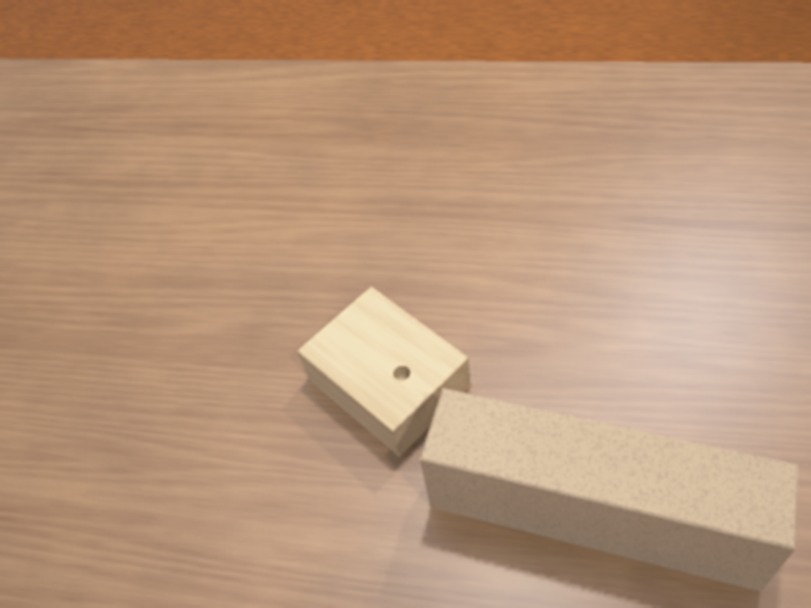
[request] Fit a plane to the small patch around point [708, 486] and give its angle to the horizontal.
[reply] 0°.
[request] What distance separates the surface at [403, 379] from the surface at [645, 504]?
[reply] 12 centimeters.
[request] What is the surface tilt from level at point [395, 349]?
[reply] 0°.
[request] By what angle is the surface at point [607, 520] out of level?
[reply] 90°.
